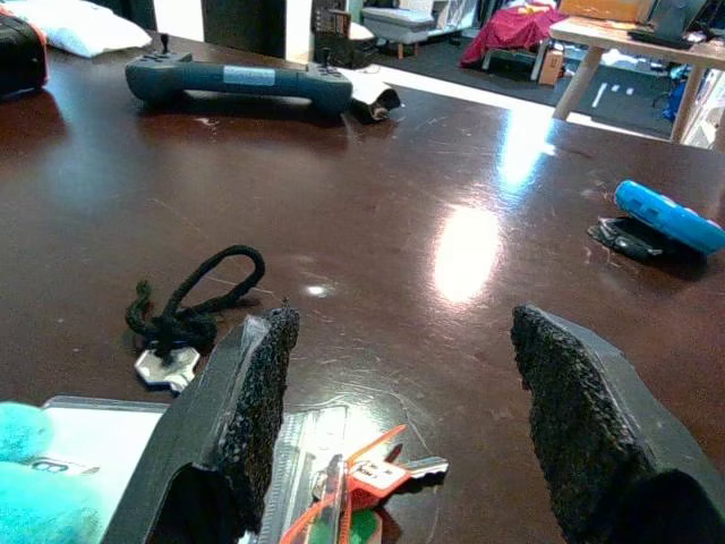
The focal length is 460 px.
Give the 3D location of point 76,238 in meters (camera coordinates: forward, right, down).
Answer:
(0.257, -0.161, -0.016)

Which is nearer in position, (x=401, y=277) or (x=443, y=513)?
(x=443, y=513)

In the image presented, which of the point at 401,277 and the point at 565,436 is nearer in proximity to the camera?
the point at 565,436

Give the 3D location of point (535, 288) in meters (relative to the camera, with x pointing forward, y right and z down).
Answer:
(0.271, 0.101, 0.013)

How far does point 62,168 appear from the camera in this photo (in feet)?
1.06

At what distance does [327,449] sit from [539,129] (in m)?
0.48

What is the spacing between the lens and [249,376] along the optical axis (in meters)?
0.08

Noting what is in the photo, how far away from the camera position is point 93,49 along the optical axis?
54.0cm

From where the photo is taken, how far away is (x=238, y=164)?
362 millimetres

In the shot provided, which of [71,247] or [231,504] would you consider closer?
[231,504]

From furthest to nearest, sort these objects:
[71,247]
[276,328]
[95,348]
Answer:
1. [71,247]
2. [95,348]
3. [276,328]

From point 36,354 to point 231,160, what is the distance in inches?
8.60

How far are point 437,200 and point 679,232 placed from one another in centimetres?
16.4

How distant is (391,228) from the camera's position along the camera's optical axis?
0.31 meters

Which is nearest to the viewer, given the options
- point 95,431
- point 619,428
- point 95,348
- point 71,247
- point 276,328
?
point 619,428

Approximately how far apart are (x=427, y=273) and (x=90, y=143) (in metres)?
0.29

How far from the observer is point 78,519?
11.4 centimetres

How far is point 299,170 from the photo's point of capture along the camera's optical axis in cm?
36.8

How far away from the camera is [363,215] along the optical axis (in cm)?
31.8

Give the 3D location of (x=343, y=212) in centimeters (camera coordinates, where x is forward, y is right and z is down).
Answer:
(31.8, -1.3, -3.8)

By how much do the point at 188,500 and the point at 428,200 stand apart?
12.03 inches

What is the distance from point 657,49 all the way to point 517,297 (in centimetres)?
137.1

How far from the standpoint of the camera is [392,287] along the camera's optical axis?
0.832 ft
